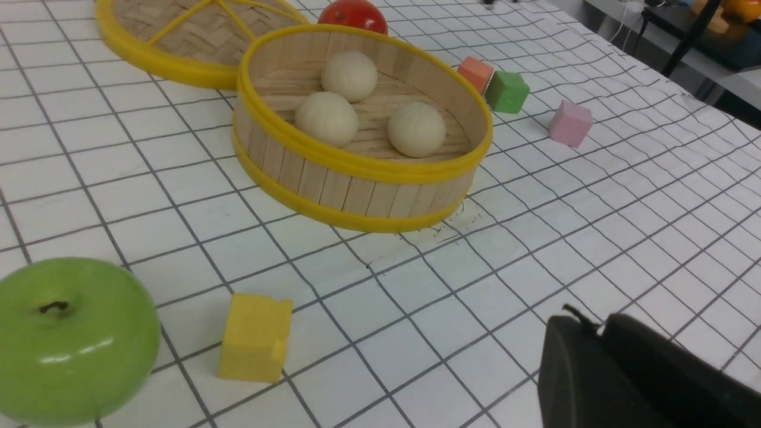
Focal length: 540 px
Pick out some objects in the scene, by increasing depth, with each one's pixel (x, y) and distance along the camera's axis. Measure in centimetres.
1. green apple: [79, 337]; 23.3 cm
2. yellow block: [255, 339]; 29.2 cm
3. round bamboo steamer basket: [365, 185]; 39.0 cm
4. white egg: [327, 117]; 42.6 cm
5. white egg: [416, 129]; 45.6 cm
6. white egg: [352, 75]; 48.8 cm
7. round bamboo steamer basket: [203, 43]; 51.6 cm
8. pink block: [571, 123]; 60.5 cm
9. green block: [506, 92]; 61.4 cm
10. red block: [477, 72]; 61.7 cm

